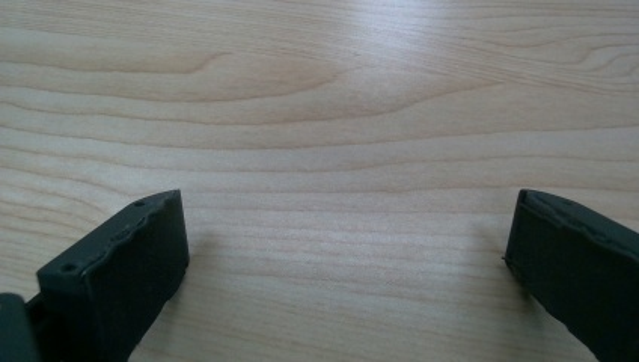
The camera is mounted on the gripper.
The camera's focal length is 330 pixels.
Question: how far away is point (505, 291) from the camera in this shot
[centimetres]
Answer: 9.2

Question: Camera distance of point (437, 147)? [centimetres]
Answer: 11.4

Question: quick q: point (427, 169) under 20 cm from the cam? Answer yes or no.
Answer: Yes

Question: please estimate depth for point (573, 331)
[centimetres]
Answer: 6.7

Question: What's the range from the camera to point (222, 255)? [centimetres]
Answer: 9.7

Question: How far does point (573, 331) sit from point (437, 147)? [centimetres]
Answer: 6.5

Question: Is point (65, 190) in excess of 20 cm from the lens? Answer yes or no.
Answer: No

